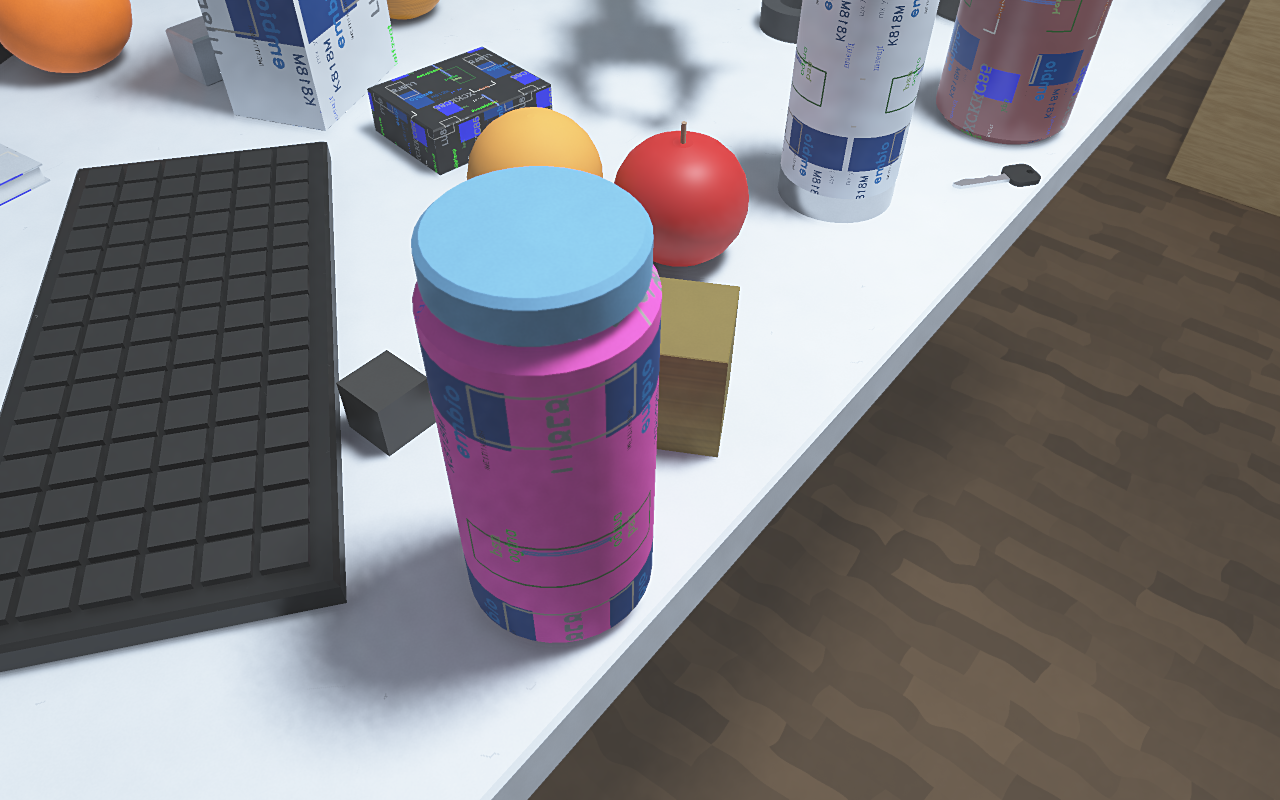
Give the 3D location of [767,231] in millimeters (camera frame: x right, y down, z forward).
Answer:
(67, -88, 487)

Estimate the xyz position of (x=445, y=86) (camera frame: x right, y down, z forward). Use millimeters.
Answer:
(-112, -181, 536)

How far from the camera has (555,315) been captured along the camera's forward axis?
0.700 feet

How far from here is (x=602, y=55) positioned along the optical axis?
24.72 inches

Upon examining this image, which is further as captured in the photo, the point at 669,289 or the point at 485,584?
the point at 669,289

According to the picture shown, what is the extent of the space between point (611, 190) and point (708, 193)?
0.615 feet

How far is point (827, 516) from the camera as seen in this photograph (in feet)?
4.54

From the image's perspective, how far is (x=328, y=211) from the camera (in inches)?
18.64

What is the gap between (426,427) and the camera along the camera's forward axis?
1.261 ft

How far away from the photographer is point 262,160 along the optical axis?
498mm

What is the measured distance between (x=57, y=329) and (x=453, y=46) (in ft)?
1.11

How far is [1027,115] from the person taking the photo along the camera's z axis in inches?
20.94

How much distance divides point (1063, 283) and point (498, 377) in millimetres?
1791

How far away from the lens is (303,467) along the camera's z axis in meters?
0.35

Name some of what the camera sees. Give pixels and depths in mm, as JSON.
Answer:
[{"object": "key", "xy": [1008, 174], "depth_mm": 523}, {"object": "box", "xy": [452, 105], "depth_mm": 520}]

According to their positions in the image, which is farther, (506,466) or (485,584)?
(485,584)

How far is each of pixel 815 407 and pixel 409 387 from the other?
169 millimetres

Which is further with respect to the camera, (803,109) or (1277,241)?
(1277,241)
